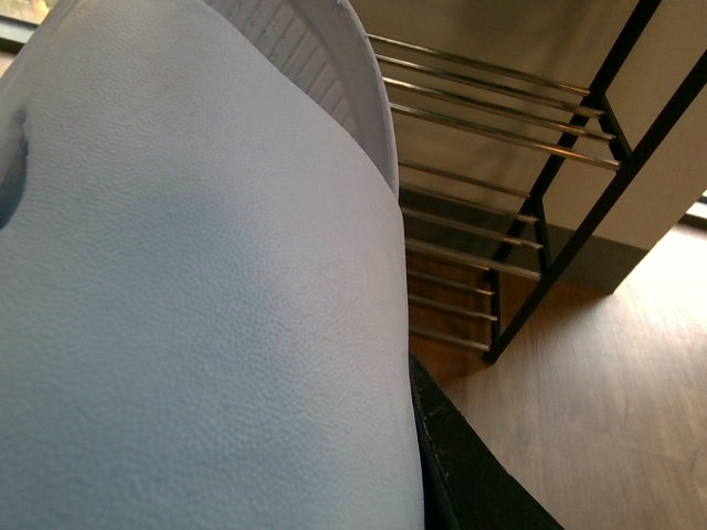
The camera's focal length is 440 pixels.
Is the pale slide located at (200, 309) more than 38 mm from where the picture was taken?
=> Yes
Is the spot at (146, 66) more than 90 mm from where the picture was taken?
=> No
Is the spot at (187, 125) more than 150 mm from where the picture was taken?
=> No
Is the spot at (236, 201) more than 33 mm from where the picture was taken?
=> Yes
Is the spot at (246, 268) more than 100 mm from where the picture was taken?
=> No
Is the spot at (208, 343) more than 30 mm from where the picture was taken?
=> Yes
